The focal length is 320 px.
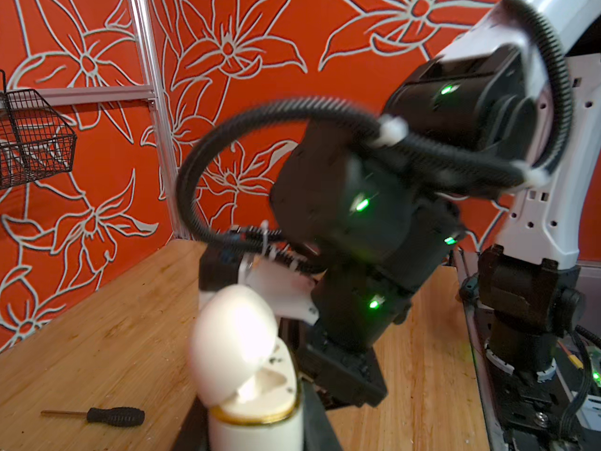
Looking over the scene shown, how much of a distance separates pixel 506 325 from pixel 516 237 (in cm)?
11.0

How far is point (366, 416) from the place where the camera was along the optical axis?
1.264 feet

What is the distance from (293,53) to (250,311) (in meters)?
0.725

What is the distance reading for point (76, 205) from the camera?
63.0cm

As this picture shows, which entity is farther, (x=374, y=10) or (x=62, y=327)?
(x=374, y=10)

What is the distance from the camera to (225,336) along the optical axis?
71 millimetres

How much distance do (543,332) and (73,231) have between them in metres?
0.806

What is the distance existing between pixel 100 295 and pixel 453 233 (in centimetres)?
69.0

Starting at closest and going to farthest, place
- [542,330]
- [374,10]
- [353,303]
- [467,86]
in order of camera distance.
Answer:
[467,86] → [353,303] → [542,330] → [374,10]

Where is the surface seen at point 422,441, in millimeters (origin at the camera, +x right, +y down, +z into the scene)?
(125, 213, 361)

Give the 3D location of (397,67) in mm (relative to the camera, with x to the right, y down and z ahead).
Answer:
(185, -293, 656)

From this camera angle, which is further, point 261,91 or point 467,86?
point 261,91

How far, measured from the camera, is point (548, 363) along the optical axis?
42.8 cm

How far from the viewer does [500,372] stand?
0.436 meters

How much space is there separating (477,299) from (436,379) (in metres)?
0.193

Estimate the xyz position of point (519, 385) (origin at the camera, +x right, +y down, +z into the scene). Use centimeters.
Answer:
(24.9, 17.5, 41.6)

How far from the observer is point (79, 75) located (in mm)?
613

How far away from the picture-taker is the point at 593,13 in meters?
0.265

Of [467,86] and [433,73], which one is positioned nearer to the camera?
[467,86]

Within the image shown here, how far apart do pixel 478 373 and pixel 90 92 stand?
83.4 centimetres

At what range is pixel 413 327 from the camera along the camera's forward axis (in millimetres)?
522

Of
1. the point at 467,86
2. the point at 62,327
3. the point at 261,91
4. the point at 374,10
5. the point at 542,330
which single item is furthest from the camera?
the point at 261,91

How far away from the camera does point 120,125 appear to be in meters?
0.728
